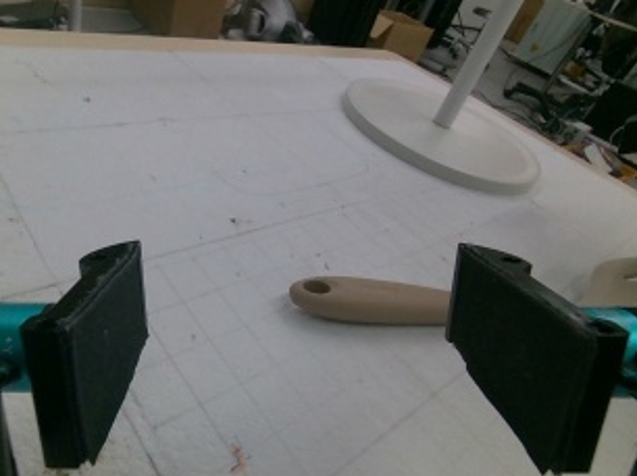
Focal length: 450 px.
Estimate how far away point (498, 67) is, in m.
3.827
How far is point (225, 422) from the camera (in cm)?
17.1
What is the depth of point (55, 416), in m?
0.069
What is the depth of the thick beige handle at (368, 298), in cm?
22.5
